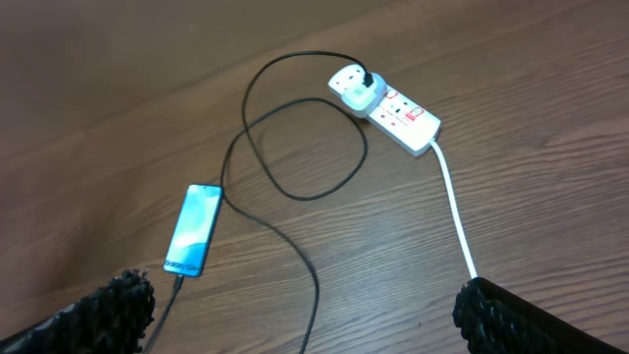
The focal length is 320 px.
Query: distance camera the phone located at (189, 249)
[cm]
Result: It's roughly 53.9 centimeters from the lens.
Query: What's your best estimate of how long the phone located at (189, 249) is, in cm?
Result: Roughly 15.6 centimeters.
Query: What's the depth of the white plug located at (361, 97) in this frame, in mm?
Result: Maybe 495 millimeters.
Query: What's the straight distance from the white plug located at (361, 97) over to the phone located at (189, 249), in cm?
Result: About 37.8 centimeters.
